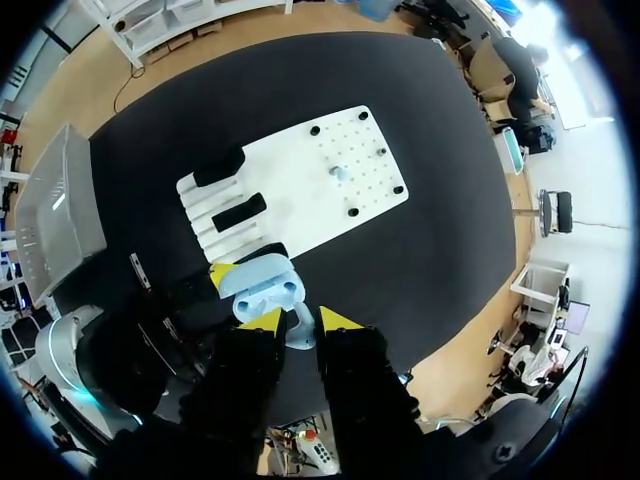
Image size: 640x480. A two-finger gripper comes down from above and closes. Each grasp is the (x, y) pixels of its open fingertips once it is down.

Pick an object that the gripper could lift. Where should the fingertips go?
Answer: [[233, 198], [248, 229]]

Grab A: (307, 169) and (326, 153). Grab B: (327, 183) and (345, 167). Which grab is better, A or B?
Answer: B

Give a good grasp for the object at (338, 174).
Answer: [[326, 182], [347, 168]]

